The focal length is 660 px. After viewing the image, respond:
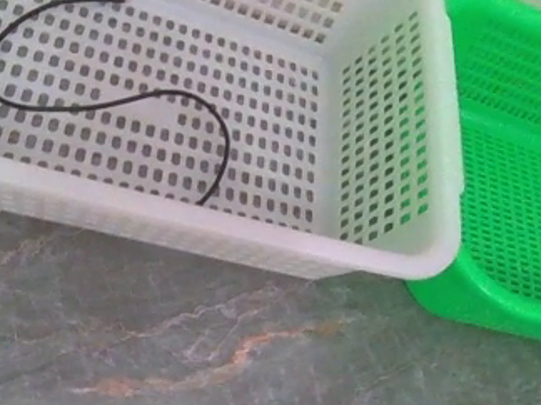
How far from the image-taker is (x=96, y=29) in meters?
0.456

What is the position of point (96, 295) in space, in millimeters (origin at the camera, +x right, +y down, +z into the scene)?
(-98, 53, 375)

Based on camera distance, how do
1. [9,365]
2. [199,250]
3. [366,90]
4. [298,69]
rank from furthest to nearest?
[298,69]
[366,90]
[199,250]
[9,365]

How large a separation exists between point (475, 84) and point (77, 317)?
365mm

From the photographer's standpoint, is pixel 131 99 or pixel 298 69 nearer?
pixel 131 99

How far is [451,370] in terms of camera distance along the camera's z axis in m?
0.439

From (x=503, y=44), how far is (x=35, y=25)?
338 millimetres

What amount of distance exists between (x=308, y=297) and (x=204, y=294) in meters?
0.069

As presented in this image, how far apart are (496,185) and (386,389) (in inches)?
8.40

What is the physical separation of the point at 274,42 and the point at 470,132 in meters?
0.181

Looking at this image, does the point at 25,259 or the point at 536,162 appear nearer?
the point at 25,259

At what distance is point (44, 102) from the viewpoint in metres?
0.421

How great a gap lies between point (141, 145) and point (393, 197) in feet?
0.531

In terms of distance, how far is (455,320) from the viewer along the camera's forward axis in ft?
1.507

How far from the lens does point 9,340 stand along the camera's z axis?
346 millimetres

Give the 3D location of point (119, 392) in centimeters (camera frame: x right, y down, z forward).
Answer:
(-8.2, 10.3, 35.3)

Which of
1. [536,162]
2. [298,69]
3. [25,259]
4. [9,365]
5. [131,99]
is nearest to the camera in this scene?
[9,365]

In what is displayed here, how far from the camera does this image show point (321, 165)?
1.546 ft

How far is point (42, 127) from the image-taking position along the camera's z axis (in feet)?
1.334

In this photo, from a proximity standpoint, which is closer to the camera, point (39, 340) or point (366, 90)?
point (39, 340)

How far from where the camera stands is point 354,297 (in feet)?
1.438

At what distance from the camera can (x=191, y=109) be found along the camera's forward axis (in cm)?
45.3

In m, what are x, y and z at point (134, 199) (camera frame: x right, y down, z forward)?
(-0.059, -0.001, 0.294)
